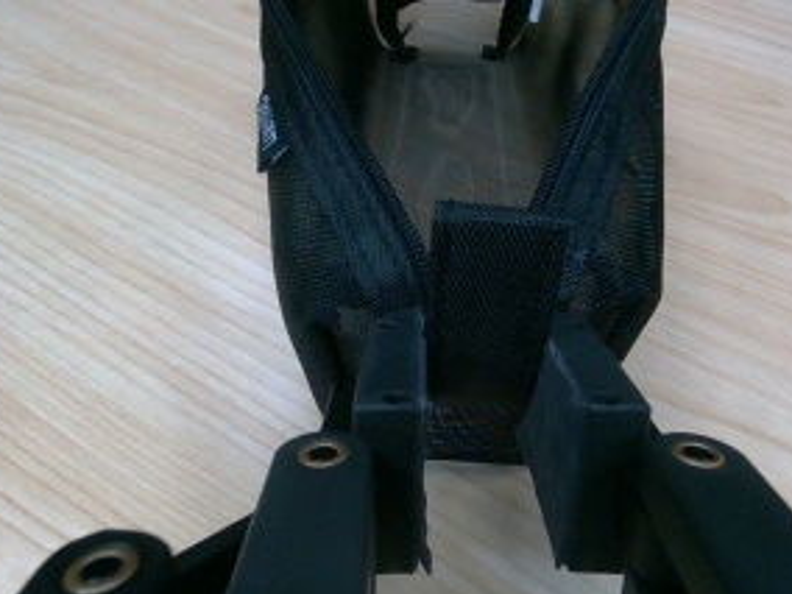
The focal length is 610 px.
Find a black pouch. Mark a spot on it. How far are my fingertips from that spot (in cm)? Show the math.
Where the fingertips would meet: at (462, 369), depth: about 11.2 cm
Black pouch: at (461, 157), depth: about 22.0 cm
Forward = object depth - fingertip depth = 22.0 - 11.2 = 10.8 cm
Right of the fingertips: about 0.8 cm
Down from the fingertips: about -7.0 cm
Distance = sqrt(forward^2 + right^2 + down^2) = sqrt(10.8^2 + 0.8^2 + (-7.0)^2) = 12.9 cm
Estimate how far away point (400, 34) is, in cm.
26.0
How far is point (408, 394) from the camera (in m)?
0.07
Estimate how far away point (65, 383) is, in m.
0.16
